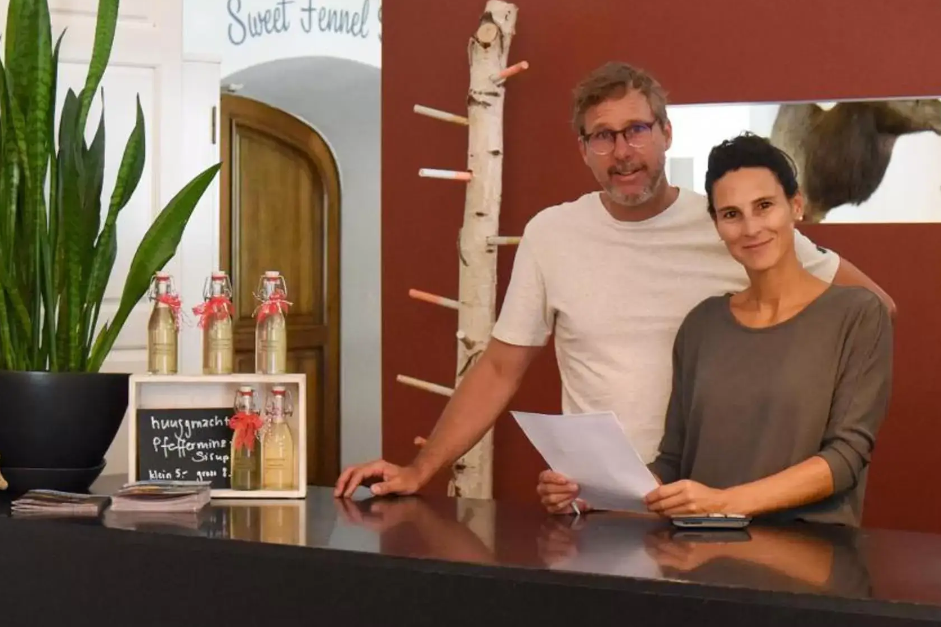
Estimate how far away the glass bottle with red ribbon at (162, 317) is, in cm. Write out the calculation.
Edges: (168, 273), (161, 374)
Physical size: about 19.2 cm
Size in pixels = sqrt((168 - 161)^2 + (374 - 273)^2) = 101 px
Focal length: about 1940 px
Depth = focal length * physical size / size in pixels = 1940 * 19.2 / 101 = 368.8 cm
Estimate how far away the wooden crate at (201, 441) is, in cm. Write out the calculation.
Edges: (128, 438), (307, 439)
Physical size: about 33.6 cm
Size in pixels = sqrt((307 - 128)^2 + (439 - 438)^2) = 179 px
Depth = focal length * physical size / size in pixels = 1940 * 33.6 / 179 = 364.2 cm
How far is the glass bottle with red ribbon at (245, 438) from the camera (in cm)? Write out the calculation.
Edges: (245, 385), (245, 490)
Physical size: about 19.5 cm
Size in pixels = 490 - 385 = 105 px
Depth = focal length * physical size / size in pixels = 1940 * 19.5 / 105 = 360.3 cm
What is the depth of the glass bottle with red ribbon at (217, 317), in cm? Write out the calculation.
Edges: (215, 271), (215, 375)
Physical size: about 19.6 cm
Size in pixels = 375 - 271 = 104 px
Depth = focal length * physical size / size in pixels = 1940 * 19.6 / 104 = 365.6 cm
